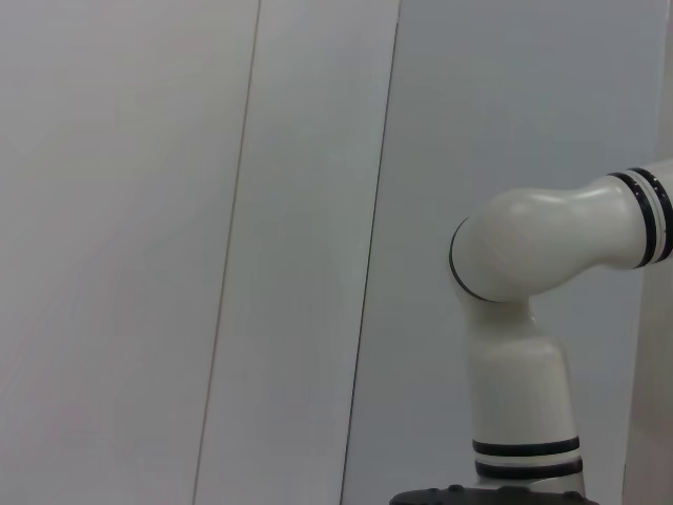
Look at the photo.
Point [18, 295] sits 45.2 cm from the camera.
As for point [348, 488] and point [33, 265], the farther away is point [348, 488].
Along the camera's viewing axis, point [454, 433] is 92.7 cm out.
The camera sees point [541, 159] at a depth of 91.2 cm.
